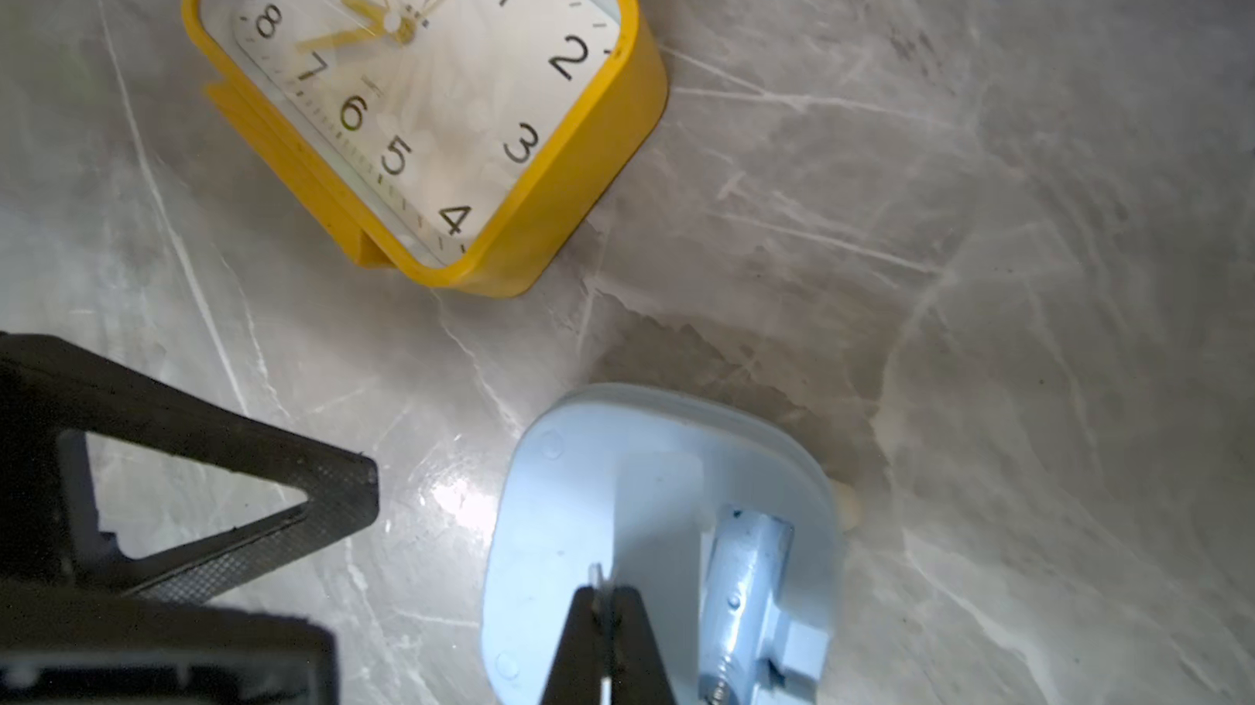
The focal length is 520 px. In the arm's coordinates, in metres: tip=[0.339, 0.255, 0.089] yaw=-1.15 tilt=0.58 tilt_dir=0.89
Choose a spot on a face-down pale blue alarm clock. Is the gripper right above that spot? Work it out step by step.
Face-down pale blue alarm clock: at (567, 500)
Spot straight below the gripper: (671, 500)
Error right in the image ~ -0.022 m
Error up in the image ~ 0.008 m
Image right, in the arm's axes = (cos(yaw), sin(yaw)) = (cos(-1.15), sin(-1.15)) = (0.408, -0.913)
Image up, in the arm's axes = (-sin(yaw), cos(yaw)) = (0.913, 0.408)
Move = error right * image right + error up * image up = -0.022 * (0.408, -0.913) + 0.008 * (0.913, 0.408) = (-0.002, 0.023) m
Goal = tip + move = (0.339, 0.255) + (-0.002, 0.023) = (0.337, 0.278) m
Length of the move = sqrt((-0.002)**2 + 0.023**2) = 0.023 m
Lined up (within 0.02 m)? 0.023 >= 0.02, so no
